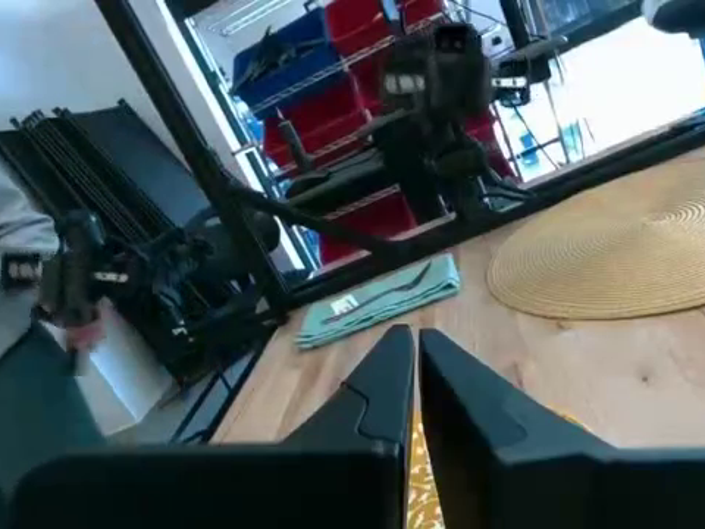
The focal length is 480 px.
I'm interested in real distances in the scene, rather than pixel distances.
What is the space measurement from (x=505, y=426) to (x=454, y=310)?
0.498m

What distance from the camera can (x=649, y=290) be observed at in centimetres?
40.7

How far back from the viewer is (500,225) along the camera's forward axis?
73.2 cm

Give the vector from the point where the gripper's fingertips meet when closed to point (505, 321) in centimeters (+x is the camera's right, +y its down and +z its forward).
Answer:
(14.1, 3.8, 36.8)

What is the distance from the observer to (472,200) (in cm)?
74.2

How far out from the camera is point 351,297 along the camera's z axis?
73.3 centimetres

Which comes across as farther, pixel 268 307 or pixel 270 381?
pixel 268 307

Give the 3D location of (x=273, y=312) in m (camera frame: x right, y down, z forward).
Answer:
(-0.134, 0.082, 0.824)

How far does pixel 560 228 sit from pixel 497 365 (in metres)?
0.280

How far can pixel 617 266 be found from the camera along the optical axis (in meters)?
0.466

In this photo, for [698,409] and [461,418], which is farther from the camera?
[698,409]

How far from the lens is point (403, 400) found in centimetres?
6.9

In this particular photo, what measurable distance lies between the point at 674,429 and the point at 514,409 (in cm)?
28.2

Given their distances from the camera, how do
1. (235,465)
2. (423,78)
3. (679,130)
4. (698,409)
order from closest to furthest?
(235,465) < (698,409) < (423,78) < (679,130)

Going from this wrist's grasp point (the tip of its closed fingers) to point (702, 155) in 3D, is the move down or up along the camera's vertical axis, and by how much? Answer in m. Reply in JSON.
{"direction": "up", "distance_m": 0.166}

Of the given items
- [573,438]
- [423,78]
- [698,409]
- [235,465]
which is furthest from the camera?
[423,78]

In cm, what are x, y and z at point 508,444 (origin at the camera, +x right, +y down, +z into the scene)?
(1.9, 2.2, 5.7)

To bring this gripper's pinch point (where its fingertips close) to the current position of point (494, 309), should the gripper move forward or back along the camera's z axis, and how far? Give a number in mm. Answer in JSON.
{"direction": "forward", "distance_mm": 401}

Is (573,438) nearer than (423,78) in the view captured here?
Yes

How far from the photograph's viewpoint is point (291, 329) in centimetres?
74.3

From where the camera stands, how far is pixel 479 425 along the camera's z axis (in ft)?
0.205

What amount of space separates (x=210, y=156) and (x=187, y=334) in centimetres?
38.8

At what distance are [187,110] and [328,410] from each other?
0.686 m

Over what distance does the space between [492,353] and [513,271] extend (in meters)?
0.163

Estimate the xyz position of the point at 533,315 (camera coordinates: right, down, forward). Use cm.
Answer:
(17.9, 5.0, 46.0)

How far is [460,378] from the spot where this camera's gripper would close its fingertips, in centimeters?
3.2

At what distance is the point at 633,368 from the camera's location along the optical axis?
33.4 centimetres
